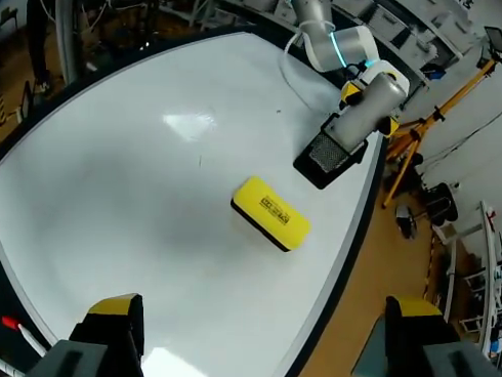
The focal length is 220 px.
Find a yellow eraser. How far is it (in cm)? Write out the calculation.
Position in the image: (255, 201)
Edges: (240, 187), (301, 241)
Apparent span = √((301 - 240)² + (241 - 187)²) = 81 px
True span ≈ 11.1 cm
Depth = focal length · true span / apparent span = 220 · 11.1 / 81 = 30.1 cm
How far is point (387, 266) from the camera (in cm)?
145.6
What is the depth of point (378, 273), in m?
1.395
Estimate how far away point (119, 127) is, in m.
0.277
